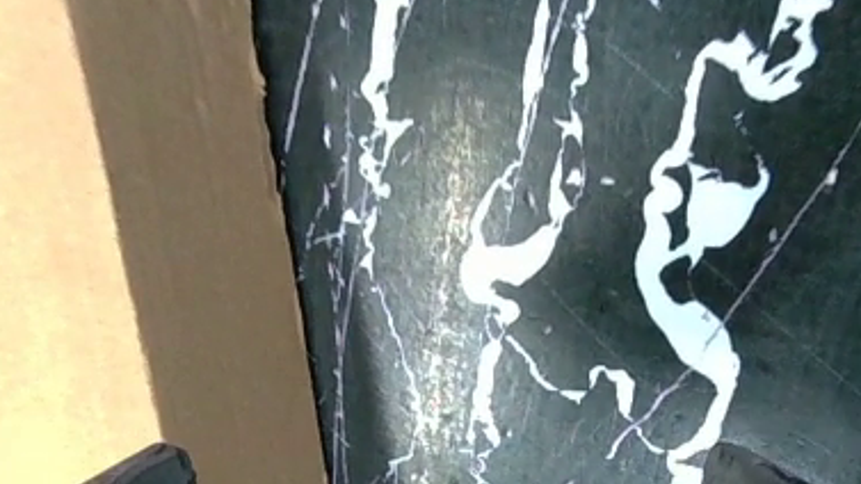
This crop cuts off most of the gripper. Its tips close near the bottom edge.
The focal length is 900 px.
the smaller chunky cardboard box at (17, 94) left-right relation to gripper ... left
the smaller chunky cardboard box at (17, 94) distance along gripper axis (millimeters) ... 70
